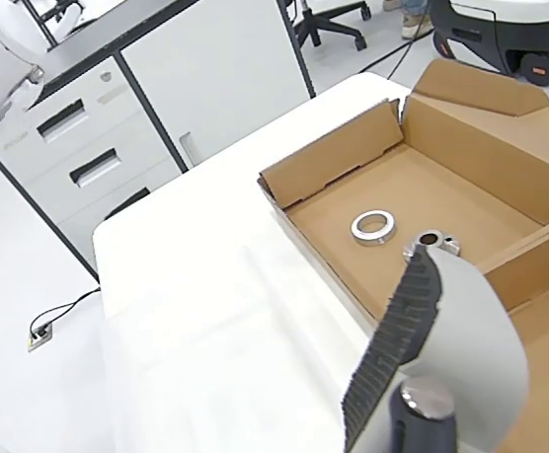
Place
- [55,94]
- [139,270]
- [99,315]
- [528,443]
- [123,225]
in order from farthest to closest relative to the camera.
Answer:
[99,315] → [55,94] → [123,225] → [139,270] → [528,443]

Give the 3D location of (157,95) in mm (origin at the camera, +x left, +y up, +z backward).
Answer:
(271, 293, -1049)

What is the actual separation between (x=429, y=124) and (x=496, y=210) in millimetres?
159

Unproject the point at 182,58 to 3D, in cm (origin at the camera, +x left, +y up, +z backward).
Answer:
(21.0, 36.3, -103.3)

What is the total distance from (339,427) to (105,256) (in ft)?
1.801

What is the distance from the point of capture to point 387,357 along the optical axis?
0.316 ft

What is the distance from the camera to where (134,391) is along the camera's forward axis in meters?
0.560

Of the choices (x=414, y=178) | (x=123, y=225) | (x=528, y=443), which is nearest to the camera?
(x=528, y=443)

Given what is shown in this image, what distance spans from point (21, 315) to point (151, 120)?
1358mm

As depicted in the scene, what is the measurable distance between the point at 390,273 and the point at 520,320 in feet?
0.448

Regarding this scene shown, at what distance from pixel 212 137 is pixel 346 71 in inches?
57.86

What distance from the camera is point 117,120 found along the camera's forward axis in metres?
1.035

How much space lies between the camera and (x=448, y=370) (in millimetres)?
88

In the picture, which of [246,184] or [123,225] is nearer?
[246,184]

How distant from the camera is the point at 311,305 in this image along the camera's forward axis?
0.566 metres

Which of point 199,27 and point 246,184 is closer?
point 246,184

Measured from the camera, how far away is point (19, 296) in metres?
2.050

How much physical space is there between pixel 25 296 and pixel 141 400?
1.797m

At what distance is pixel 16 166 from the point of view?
38.76 inches

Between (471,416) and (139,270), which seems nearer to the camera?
(471,416)

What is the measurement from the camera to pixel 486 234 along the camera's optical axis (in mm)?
564

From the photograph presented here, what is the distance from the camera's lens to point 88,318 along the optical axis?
171.5cm

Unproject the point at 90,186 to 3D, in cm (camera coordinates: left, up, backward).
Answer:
(44.7, 9.8, -108.0)
